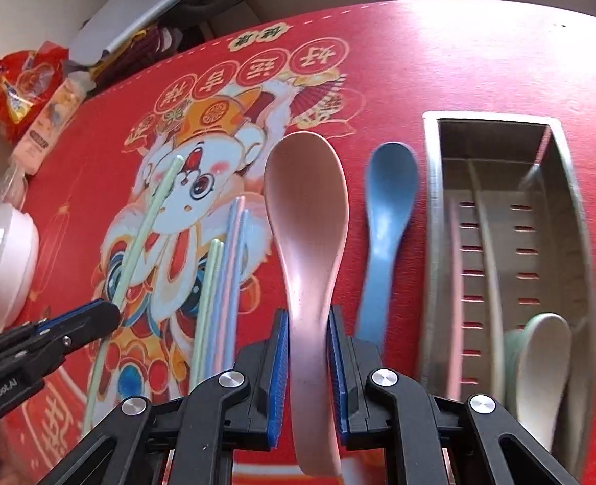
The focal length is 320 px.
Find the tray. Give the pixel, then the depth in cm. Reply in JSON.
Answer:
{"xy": [433, 232], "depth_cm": 14.9}

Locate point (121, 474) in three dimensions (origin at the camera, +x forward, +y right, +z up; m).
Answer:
(0.043, -0.036, -0.047)

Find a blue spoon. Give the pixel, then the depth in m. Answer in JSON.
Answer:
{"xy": [386, 232], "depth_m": 0.186}

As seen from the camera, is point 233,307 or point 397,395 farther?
point 233,307

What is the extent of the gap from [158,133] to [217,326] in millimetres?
282

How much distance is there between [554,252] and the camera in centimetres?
15.1

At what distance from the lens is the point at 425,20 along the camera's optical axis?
293 mm

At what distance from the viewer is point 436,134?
0.567 ft

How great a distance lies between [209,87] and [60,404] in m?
0.428

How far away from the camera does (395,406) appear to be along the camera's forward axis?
0.066m

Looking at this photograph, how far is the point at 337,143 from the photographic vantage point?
0.819 feet

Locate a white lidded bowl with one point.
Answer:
(0, 257)

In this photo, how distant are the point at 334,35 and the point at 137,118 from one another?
310 millimetres

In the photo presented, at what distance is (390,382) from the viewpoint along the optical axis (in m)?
0.075

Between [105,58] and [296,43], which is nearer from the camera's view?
[296,43]

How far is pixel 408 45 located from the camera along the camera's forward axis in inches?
11.02

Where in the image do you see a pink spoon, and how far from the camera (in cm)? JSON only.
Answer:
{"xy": [306, 206], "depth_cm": 13.0}

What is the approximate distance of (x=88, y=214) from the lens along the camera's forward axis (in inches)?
13.84

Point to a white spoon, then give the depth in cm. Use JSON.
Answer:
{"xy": [541, 365], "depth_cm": 11.3}

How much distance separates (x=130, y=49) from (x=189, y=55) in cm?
34.0

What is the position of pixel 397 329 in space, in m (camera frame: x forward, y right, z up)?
(0.174, 0.058, -0.051)

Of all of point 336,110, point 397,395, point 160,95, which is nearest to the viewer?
point 397,395
